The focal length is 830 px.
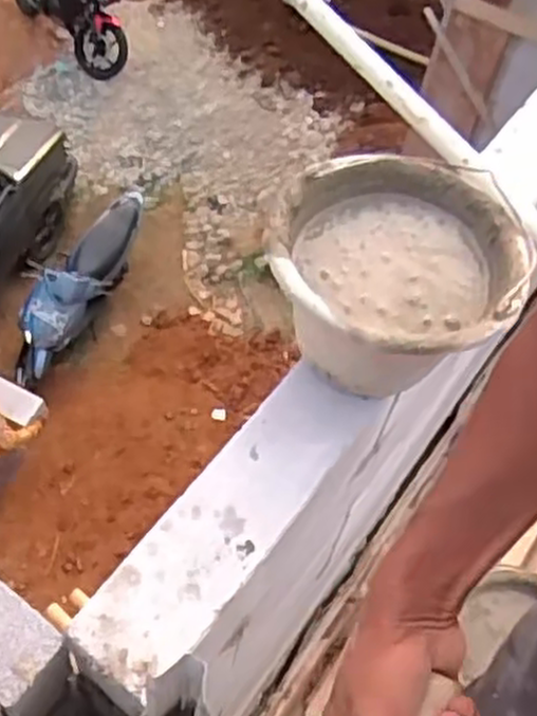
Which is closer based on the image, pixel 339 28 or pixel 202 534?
pixel 202 534

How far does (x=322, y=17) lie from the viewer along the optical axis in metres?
1.217

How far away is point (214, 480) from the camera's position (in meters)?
0.828

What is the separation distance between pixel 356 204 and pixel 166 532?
1.281 ft

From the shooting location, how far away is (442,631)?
1.551ft

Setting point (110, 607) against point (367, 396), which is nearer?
point (110, 607)

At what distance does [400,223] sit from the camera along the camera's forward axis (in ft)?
2.896

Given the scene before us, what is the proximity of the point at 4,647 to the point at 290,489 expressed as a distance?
1.007ft

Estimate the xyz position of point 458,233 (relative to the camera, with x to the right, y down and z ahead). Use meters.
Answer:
(0.199, -0.131, 0.880)

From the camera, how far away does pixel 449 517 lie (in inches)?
18.12

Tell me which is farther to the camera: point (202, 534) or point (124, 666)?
point (202, 534)

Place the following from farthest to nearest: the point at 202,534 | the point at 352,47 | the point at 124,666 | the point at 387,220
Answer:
the point at 352,47 → the point at 387,220 → the point at 202,534 → the point at 124,666

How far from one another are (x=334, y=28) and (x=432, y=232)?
0.483 metres

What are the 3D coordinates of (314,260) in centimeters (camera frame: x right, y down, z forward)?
(4.7, -10.0, 85.7)

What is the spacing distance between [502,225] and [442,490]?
465mm

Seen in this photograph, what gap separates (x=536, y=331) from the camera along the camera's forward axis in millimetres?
444

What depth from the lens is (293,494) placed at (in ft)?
2.741

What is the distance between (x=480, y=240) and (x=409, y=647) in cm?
51.0

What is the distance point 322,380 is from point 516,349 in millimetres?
454

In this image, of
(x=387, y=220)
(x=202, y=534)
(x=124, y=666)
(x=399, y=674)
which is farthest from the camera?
(x=387, y=220)

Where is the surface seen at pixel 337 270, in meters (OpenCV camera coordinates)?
(0.070, -0.090, 0.852)

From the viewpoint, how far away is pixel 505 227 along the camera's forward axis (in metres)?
0.848

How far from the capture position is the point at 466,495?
45.7cm
